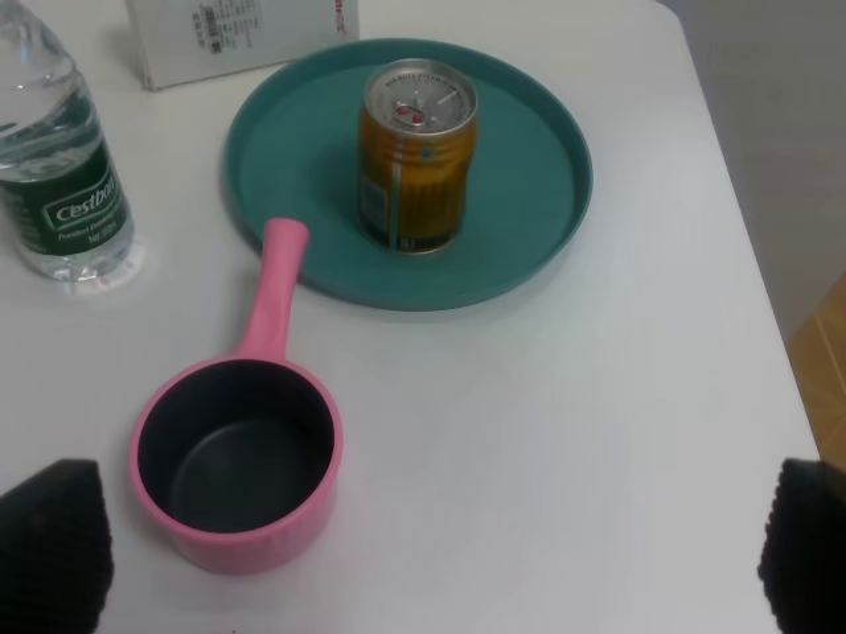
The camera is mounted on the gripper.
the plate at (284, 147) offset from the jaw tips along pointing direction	41.9 centimeters
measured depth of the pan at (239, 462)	38.2 centimeters
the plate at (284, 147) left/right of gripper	left
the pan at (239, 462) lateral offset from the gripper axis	left 9.0 centimeters
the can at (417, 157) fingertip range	31.0 centimeters
